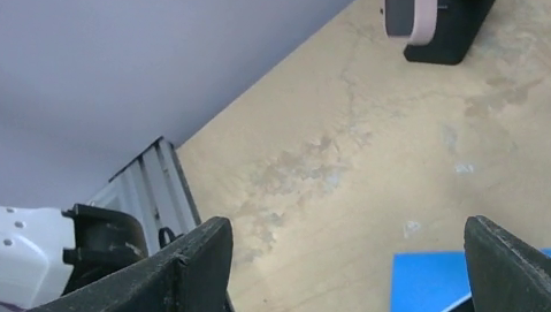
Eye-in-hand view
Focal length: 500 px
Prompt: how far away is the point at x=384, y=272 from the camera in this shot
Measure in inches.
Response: 16.0

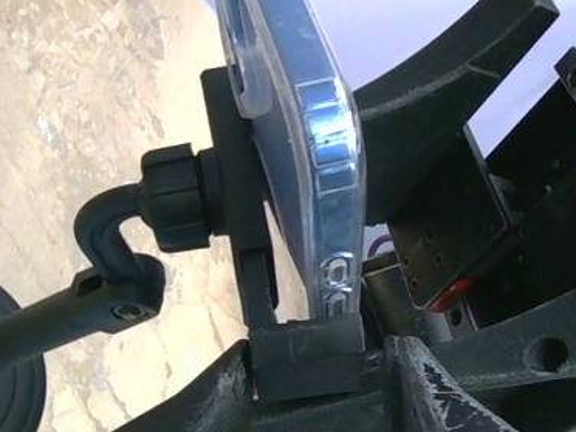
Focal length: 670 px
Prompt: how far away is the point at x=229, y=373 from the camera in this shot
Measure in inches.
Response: 4.8

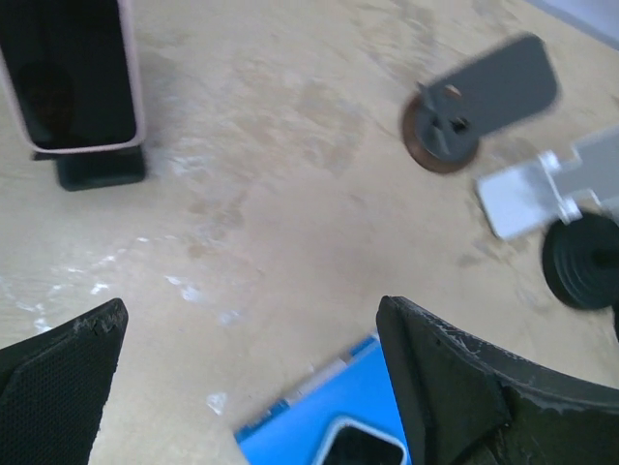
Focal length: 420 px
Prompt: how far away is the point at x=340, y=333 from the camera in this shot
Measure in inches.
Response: 14.9

